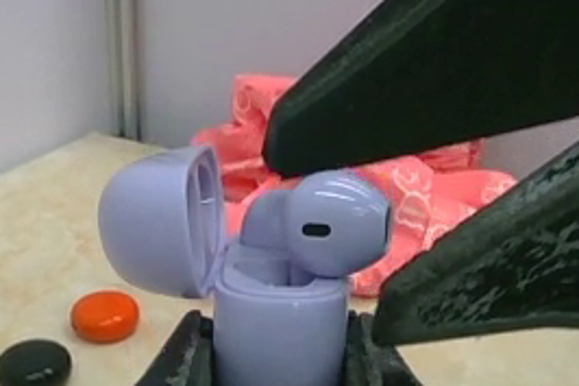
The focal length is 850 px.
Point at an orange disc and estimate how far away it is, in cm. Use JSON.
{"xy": [105, 312], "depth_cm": 61.0}
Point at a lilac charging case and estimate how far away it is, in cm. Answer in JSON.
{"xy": [279, 317], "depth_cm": 11.8}
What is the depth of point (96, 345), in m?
0.605
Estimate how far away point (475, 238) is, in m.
0.106
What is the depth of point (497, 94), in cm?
14.4
